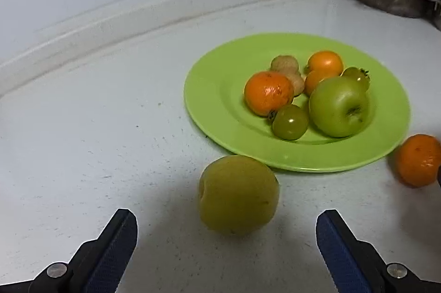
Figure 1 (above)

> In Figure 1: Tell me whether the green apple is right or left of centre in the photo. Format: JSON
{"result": "right"}
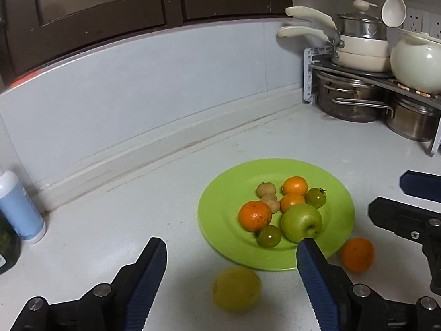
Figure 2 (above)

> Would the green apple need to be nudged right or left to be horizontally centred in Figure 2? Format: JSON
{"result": "left"}
